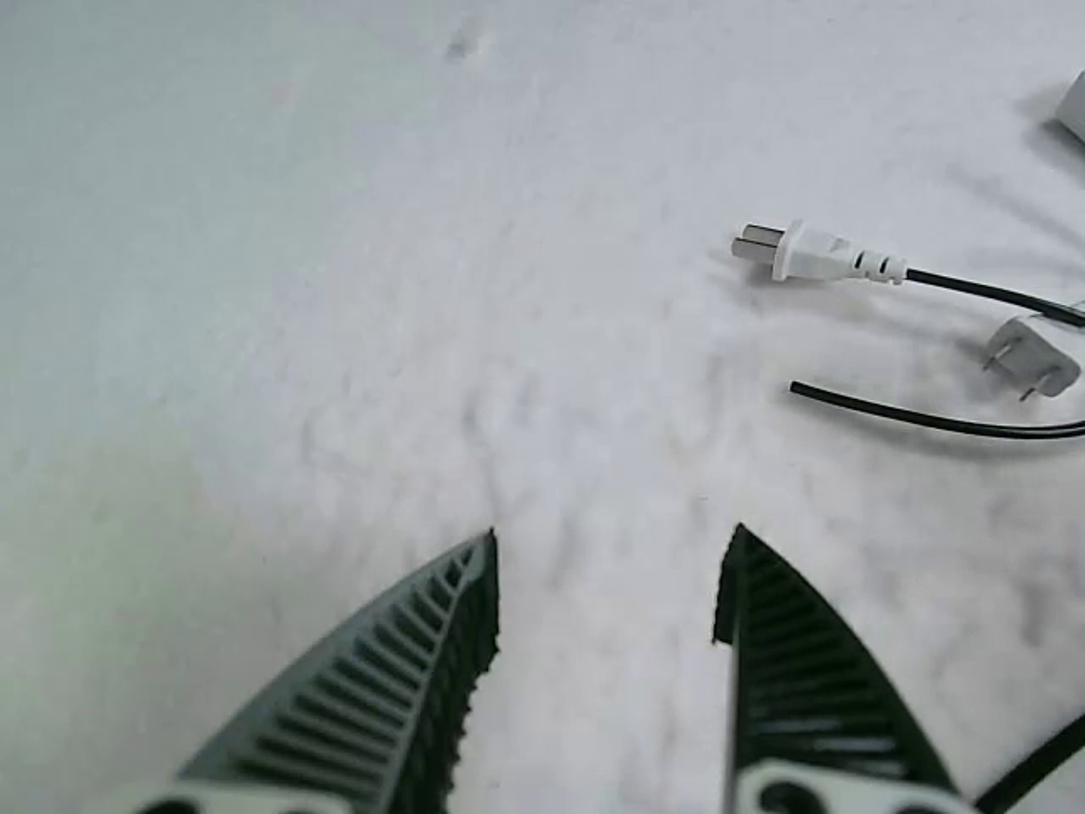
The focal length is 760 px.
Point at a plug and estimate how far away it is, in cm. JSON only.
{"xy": [807, 253], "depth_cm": 23.7}
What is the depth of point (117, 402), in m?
0.25
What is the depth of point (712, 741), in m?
0.18
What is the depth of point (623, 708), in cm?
18.7
